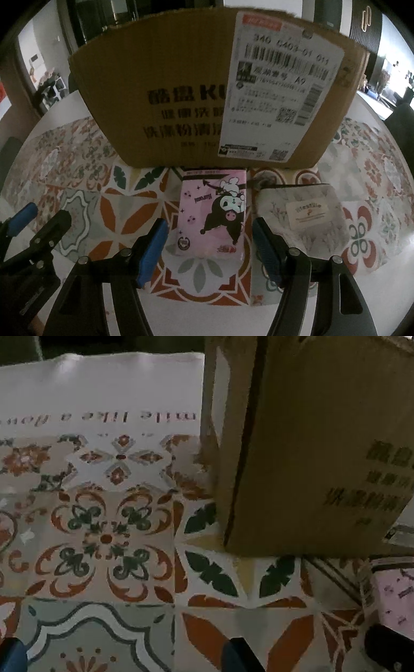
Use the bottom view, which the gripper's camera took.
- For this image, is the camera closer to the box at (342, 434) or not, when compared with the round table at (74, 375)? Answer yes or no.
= yes
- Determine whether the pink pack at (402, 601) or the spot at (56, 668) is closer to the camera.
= spot at (56, 668)
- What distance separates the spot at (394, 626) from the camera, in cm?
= 15.8
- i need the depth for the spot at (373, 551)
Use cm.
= 22.4
